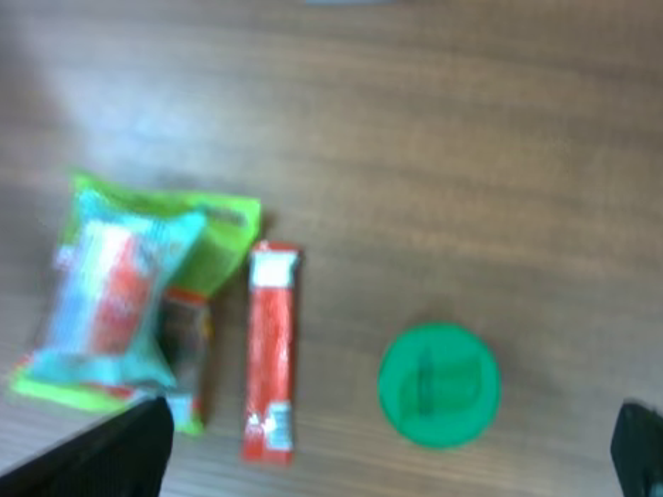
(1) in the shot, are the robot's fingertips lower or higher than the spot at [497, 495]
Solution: Higher
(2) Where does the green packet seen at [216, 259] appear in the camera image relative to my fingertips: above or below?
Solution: Above
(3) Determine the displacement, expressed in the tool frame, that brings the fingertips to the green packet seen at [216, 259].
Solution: 12.8 cm left; 6.9 cm down; 22.5 cm forward
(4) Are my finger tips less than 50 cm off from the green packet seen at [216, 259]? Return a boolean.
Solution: True
